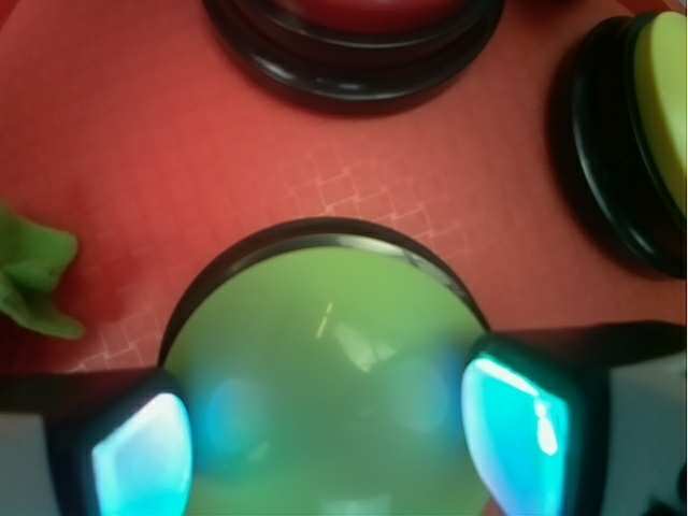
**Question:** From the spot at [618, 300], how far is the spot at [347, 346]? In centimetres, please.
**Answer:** 9.3

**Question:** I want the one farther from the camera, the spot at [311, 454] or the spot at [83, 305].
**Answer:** spot at [83, 305]

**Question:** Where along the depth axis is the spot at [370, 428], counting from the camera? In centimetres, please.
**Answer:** 6.8

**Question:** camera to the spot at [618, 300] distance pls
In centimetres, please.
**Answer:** 10.3

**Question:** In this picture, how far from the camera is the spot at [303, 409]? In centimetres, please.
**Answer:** 6.8

